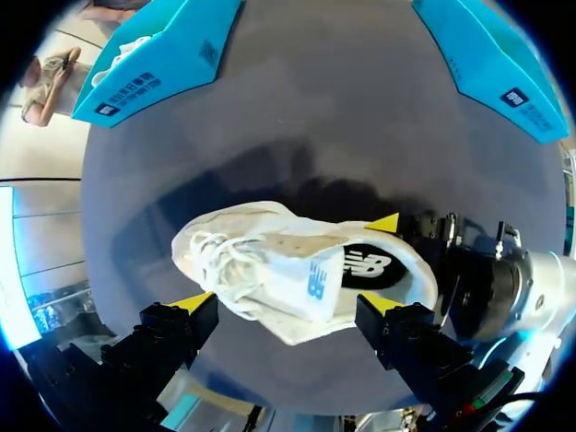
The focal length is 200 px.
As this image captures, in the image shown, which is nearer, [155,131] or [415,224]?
[415,224]

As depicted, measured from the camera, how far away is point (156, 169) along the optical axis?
27.7 centimetres

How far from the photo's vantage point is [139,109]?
276 mm

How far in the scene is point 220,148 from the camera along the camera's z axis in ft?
0.825

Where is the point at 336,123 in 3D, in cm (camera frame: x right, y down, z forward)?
(6.1, -11.7, 22.1)

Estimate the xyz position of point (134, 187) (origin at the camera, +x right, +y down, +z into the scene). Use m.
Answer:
(-0.302, -0.059, 0.292)

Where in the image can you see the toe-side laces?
(220, 263)

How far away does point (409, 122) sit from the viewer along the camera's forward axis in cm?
20.2

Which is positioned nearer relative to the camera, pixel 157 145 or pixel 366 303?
pixel 366 303

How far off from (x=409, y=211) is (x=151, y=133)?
0.442 metres

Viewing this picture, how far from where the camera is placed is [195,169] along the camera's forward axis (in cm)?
26.1

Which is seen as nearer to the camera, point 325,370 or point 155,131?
point 325,370

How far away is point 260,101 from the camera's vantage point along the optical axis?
238mm

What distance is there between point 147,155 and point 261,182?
0.240 m

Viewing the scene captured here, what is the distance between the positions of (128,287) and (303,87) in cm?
53.1

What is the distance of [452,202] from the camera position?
0.640 ft

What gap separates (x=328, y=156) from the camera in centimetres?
22.6

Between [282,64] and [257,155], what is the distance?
0.154 m
